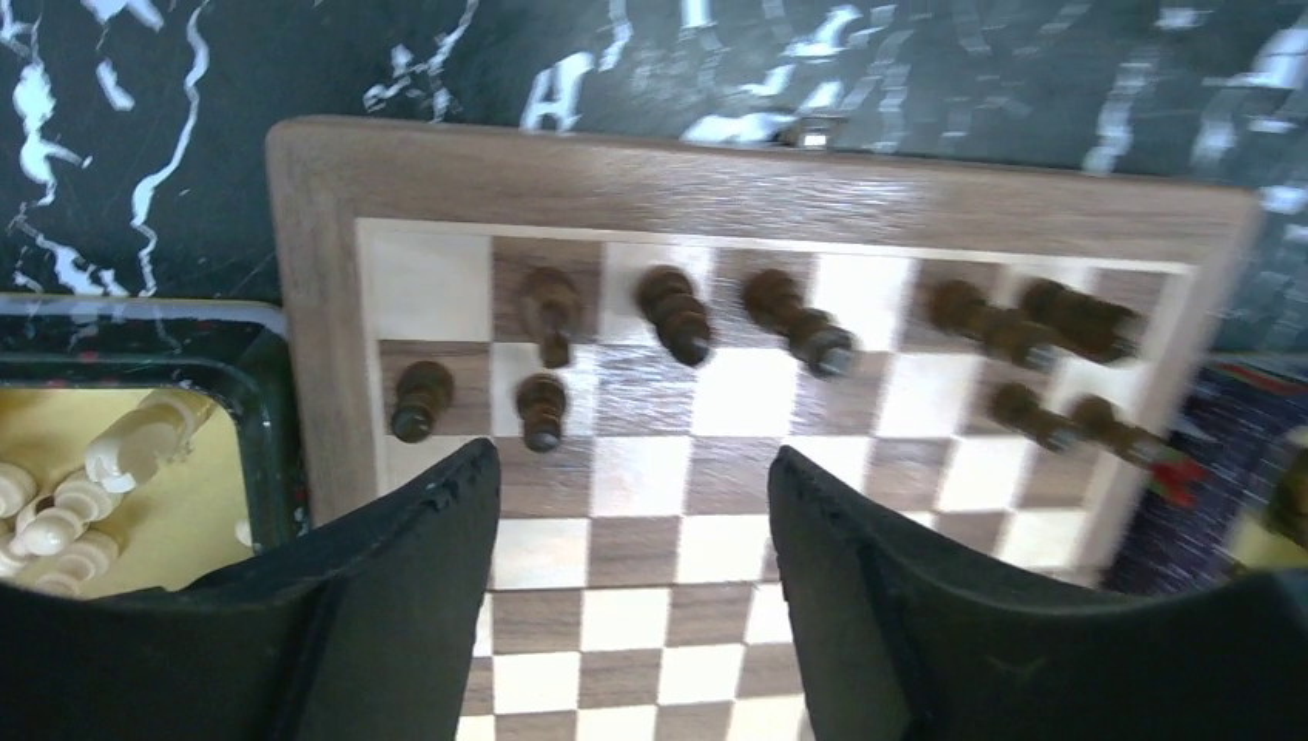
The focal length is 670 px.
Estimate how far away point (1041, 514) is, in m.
0.243
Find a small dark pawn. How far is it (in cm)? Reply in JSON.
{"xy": [542, 394], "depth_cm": 18.5}
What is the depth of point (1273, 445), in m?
0.208
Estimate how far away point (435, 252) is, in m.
0.176
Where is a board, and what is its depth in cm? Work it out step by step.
Pixel: (633, 625)
Edges: (305, 421), (1139, 483)
Apparent span = √((1139 - 305)² + (483 - 421)²) = 836 px
Real span ≈ 28.5 cm
Depth = focal length × real span / apparent span = 670 × 28.5 / 836 = 22.8 cm
